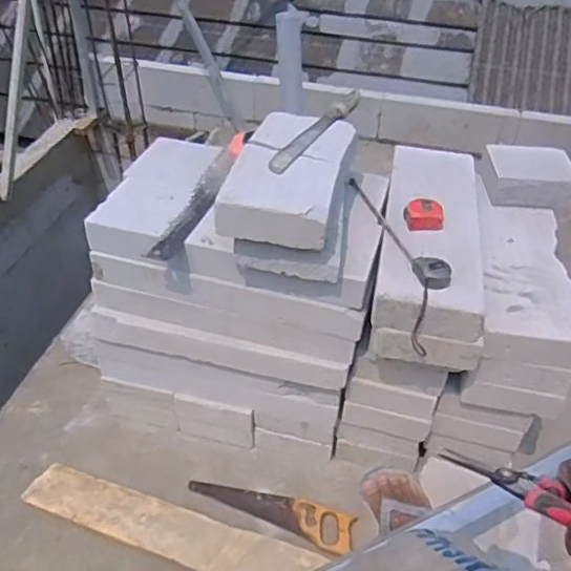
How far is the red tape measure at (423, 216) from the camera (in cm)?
125.4
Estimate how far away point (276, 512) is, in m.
1.39
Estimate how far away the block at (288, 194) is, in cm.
119.0
